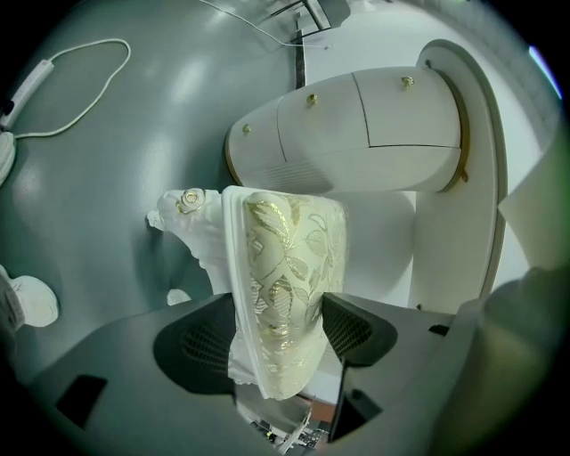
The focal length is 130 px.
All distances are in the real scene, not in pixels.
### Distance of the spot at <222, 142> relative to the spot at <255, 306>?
57.6 centimeters.

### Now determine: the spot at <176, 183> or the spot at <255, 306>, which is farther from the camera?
The spot at <176, 183>.

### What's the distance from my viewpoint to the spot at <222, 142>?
44.6 centimeters.

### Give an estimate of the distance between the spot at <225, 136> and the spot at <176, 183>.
27.3 centimeters.

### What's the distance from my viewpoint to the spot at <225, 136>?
45.2 centimeters.

